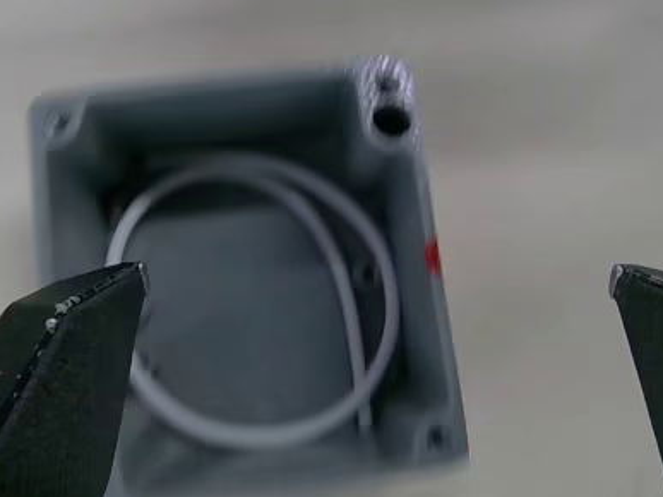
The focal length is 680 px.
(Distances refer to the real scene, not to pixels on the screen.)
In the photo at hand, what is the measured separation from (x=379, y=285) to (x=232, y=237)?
37mm

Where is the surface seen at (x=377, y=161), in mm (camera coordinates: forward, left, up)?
(136, -9, 17)

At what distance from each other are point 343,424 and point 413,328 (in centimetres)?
2.7

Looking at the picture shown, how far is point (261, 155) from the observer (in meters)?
0.159

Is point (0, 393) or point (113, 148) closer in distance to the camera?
point (0, 393)

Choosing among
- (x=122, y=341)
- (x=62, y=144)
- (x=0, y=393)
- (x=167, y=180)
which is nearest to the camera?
(x=0, y=393)

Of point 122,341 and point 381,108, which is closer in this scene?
point 122,341

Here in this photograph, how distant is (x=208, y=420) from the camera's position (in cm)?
14.8

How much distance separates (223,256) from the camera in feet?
0.526

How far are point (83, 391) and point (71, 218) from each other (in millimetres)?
68

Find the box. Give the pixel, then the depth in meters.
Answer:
[249,287], 0.160 meters

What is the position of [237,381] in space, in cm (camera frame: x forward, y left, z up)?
(15.6, 2.2, -3.1)

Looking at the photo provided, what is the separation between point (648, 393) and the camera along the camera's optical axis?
0.095 meters

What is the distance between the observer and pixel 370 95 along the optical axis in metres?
0.129

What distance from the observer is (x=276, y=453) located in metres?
0.148

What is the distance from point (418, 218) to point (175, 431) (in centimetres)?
7.0

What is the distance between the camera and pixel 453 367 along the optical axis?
0.131 m

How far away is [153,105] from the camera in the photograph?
13.4cm
